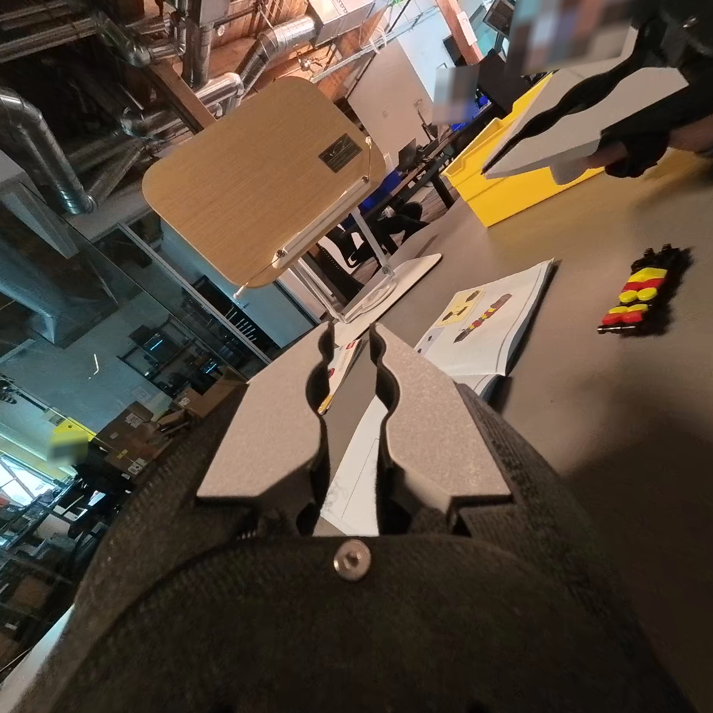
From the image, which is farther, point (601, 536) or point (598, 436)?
point (598, 436)

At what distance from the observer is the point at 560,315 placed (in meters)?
0.21

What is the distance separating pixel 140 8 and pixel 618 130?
3.63 metres

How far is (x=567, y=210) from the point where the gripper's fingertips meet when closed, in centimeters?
31.1

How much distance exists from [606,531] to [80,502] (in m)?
4.83

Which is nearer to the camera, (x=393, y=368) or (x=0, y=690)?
(x=393, y=368)

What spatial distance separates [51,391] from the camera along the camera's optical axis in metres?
4.48

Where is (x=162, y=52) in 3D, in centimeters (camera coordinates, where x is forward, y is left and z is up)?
(226.0, 146.6, 229.7)

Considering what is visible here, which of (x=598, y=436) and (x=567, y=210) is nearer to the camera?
(x=598, y=436)

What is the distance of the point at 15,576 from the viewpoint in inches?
113.41

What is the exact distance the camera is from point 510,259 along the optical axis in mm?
322

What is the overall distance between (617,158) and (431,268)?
11.22 inches

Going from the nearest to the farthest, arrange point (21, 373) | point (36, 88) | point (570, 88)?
point (570, 88) → point (36, 88) → point (21, 373)

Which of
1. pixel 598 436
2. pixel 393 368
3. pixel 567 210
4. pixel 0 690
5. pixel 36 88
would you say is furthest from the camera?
pixel 36 88

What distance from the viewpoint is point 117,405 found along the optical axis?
4856mm

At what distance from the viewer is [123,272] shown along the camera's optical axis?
3926 mm

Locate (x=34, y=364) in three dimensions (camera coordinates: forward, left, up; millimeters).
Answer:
(4393, 4726, -117)

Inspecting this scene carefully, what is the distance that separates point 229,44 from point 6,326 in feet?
15.57

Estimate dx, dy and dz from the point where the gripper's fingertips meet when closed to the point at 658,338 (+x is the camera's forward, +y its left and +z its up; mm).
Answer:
(0, -154, -6)

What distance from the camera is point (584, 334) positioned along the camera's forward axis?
7.30 inches

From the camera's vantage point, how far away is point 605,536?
111mm

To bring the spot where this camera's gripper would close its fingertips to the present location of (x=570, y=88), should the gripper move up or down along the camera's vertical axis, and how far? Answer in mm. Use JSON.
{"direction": "up", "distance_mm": 152}

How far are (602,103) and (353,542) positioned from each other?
0.27 meters

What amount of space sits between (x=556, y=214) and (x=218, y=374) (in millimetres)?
5187

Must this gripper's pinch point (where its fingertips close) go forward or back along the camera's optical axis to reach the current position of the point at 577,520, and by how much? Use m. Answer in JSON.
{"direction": "back", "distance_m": 0.092}

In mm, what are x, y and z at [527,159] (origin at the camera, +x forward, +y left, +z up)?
(199, -114, 131)

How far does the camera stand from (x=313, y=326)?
4573 millimetres
